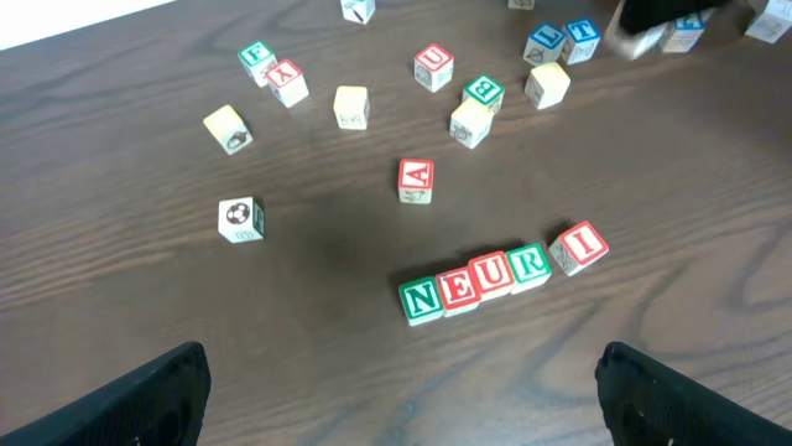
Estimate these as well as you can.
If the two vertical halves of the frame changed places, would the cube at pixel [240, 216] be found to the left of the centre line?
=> No.
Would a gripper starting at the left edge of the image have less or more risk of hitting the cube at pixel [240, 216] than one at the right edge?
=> More.
